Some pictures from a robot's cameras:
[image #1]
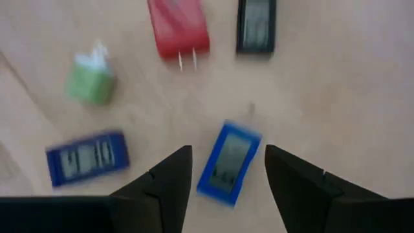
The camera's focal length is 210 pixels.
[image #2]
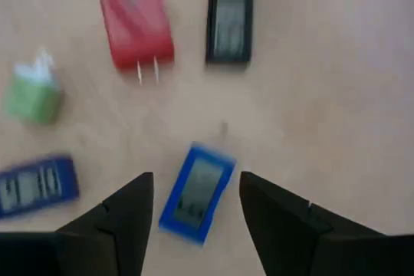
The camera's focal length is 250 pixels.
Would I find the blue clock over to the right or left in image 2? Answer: left
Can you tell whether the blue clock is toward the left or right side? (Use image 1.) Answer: left
